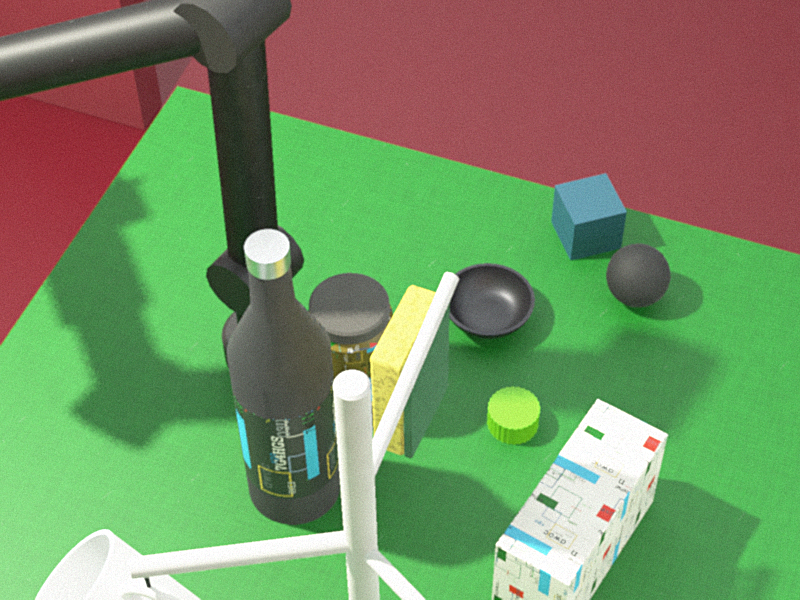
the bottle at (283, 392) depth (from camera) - 3.6 ft
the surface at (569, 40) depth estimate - 9.2 ft
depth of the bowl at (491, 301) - 4.6 ft
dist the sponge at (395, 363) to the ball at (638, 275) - 1.3 ft
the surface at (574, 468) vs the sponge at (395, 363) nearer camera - the sponge at (395, 363)
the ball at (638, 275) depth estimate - 4.4 ft
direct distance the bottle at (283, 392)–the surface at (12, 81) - 0.9 ft
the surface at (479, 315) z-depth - 4.5 ft
